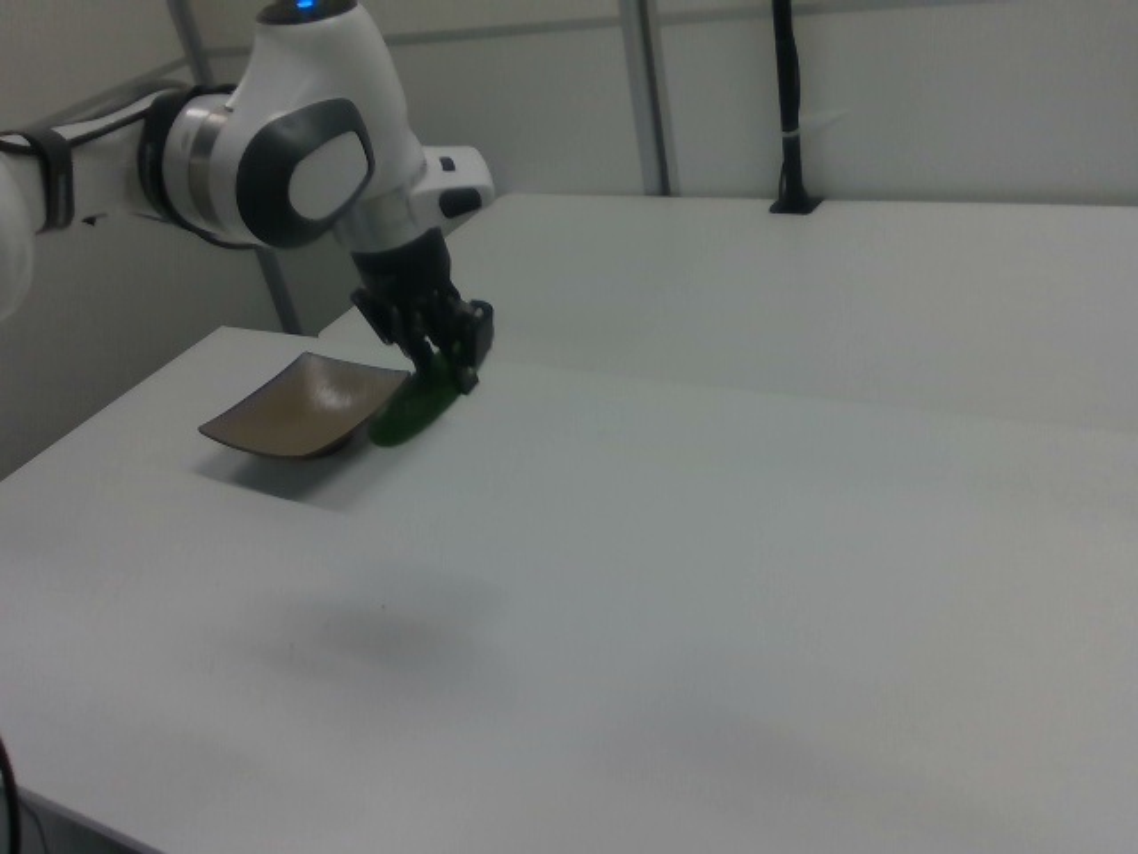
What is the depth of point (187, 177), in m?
0.71
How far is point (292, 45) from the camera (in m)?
0.71
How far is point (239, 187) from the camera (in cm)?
69.1
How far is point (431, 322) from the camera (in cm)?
90.2
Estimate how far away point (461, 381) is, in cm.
95.2
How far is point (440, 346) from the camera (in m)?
0.92
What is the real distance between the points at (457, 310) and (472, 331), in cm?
2.2
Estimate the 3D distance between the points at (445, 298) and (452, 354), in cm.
6.0
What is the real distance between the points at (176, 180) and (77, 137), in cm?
6.5
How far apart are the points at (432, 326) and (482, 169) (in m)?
0.14
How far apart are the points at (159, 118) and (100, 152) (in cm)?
4.5
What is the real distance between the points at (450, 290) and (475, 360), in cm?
6.4
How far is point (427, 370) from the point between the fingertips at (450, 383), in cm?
2.4
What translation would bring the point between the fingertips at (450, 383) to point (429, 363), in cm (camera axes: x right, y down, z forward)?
-1.9, -1.8, 0.0
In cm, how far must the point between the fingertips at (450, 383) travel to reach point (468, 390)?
2.8
